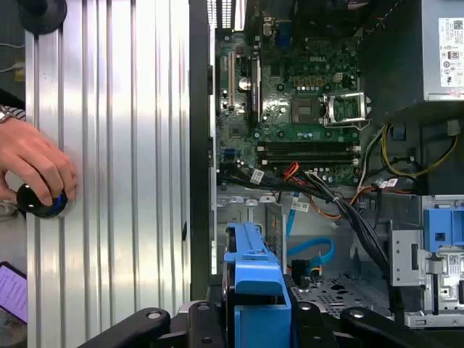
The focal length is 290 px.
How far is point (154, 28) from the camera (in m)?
0.47
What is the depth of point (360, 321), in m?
0.10
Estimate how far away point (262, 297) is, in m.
0.11
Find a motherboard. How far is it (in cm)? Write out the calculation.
Location: (292, 101)
Edges: (281, 171), (295, 37)
Apparent size = √((295 − 281)² + (171 − 37)²) = 135 px
True size ≈ 21.3 cm
Distance from the camera = focal length × true size ÷ apparent size = 290 × 21.3 ÷ 135 = 45.8 cm
